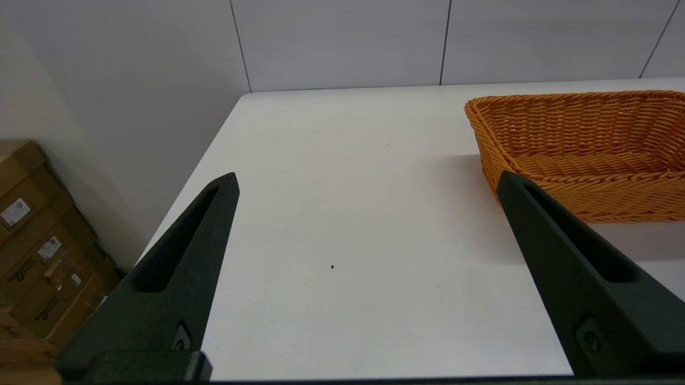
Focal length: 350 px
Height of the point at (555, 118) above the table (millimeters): 60
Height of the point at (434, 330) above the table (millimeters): 0
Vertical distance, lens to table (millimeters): 291
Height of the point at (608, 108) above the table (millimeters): 72
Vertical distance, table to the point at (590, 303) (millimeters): 222
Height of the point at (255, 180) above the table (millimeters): 0
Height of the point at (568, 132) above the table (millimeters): 41
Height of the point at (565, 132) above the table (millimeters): 42
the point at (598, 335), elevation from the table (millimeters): 219
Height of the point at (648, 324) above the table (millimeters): 230
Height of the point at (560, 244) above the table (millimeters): 224
